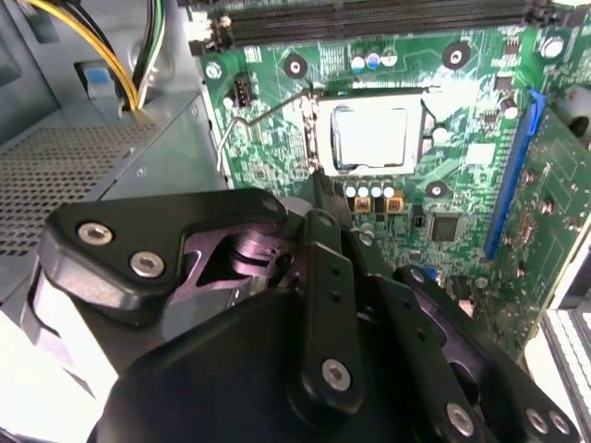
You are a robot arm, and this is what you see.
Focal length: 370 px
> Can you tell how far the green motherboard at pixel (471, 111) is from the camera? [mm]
181
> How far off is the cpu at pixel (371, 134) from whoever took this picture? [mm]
190
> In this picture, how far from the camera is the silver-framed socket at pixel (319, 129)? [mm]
194
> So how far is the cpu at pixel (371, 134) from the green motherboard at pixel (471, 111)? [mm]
50
